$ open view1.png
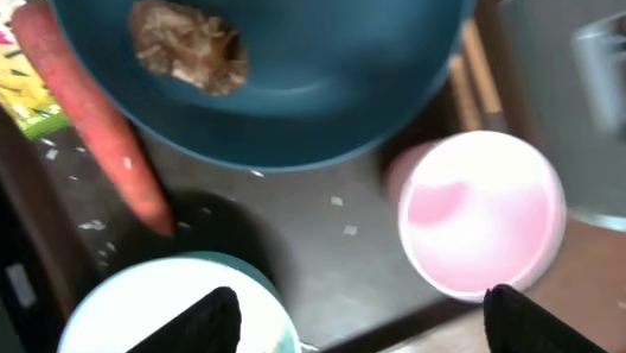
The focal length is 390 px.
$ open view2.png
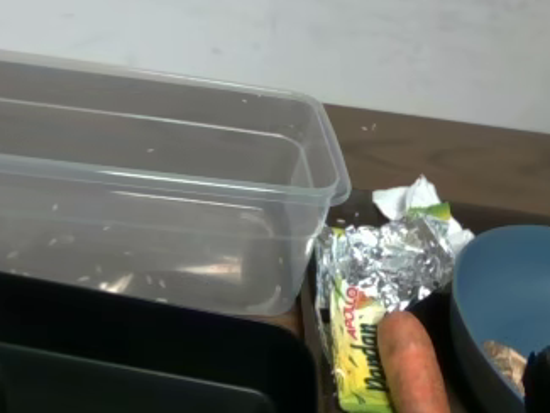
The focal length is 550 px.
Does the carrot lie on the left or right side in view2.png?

right

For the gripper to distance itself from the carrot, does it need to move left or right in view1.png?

right

